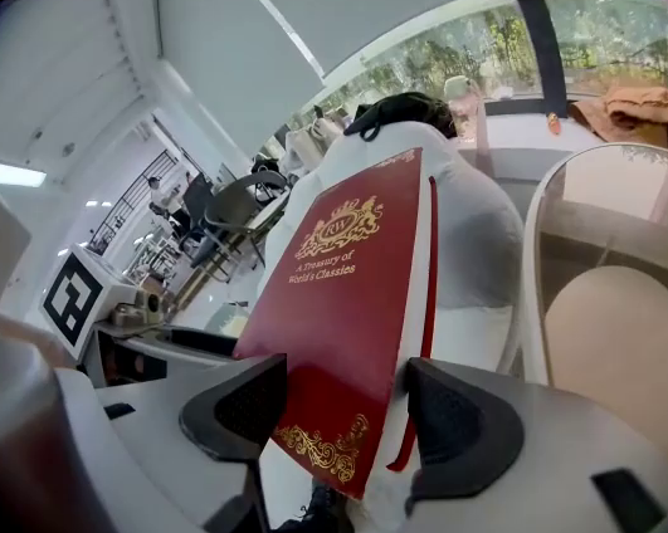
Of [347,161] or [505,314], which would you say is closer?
[505,314]

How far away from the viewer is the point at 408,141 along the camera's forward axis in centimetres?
35.3

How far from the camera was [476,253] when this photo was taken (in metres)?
0.26

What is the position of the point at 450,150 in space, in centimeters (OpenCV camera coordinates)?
(23.2, -23.3, 30.4)

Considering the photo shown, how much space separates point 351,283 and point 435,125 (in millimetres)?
609

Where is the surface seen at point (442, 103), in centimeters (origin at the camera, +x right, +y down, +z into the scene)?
(31.7, -48.7, 40.8)

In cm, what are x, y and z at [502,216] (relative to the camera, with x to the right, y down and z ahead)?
(24.8, -7.3, 21.7)

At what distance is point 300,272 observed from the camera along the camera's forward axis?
0.14 meters

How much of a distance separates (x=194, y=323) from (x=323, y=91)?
247.1 cm

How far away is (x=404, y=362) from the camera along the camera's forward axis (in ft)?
0.24

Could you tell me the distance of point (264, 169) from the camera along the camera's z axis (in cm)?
142.2

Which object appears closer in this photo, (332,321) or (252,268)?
(332,321)

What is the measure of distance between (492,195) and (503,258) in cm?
10.2

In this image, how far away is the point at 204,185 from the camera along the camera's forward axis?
5.022ft

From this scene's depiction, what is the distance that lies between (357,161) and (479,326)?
1.618 feet

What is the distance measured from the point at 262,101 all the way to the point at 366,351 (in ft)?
5.32

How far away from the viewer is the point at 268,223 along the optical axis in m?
0.98

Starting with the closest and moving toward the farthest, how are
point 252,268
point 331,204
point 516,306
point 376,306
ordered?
1. point 376,306
2. point 331,204
3. point 516,306
4. point 252,268

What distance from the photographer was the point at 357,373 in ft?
0.25

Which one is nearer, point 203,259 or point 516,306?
point 516,306

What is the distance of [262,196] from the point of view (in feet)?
5.57

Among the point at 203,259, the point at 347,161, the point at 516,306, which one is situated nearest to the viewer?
the point at 516,306

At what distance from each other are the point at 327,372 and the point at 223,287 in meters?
2.28
